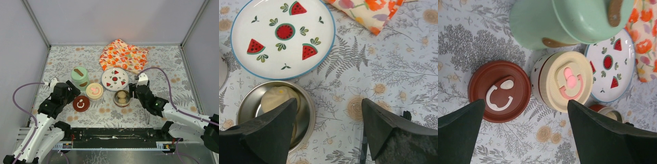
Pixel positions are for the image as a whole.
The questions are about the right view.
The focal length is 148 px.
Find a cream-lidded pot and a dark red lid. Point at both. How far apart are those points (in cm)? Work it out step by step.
Cream-lidded pot: at (562, 82), depth ≈ 26.2 cm
Dark red lid: at (499, 89), depth ≈ 25.8 cm
Offset across the image ≈ 11.3 cm
Depth offset = 26.2 − 25.8 = 0.4 cm
Straight-line distance = √(offset across the image² + depth offset²) = √(11.3² + 0.4²) = 11.3 cm
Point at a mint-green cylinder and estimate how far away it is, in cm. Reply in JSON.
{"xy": [560, 24], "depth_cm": 15.8}
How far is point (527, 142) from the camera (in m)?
0.322
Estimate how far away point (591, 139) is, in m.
0.096
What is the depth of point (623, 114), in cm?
47.4
